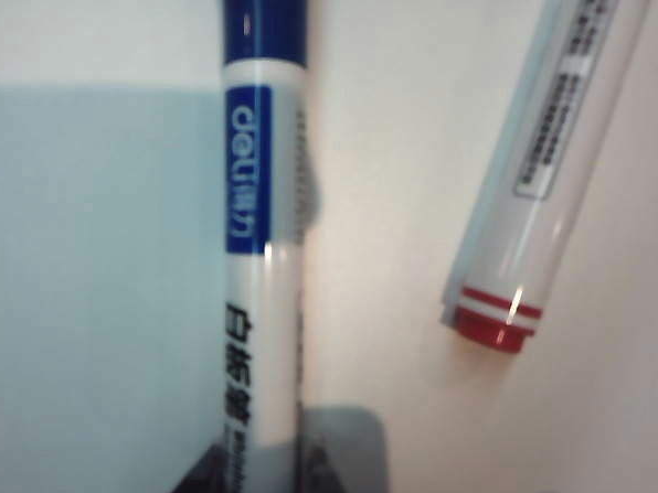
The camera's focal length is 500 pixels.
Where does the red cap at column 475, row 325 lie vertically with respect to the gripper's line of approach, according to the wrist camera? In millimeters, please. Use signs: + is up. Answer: 22
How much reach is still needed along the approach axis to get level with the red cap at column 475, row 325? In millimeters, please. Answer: 15
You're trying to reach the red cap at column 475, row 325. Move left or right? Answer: right
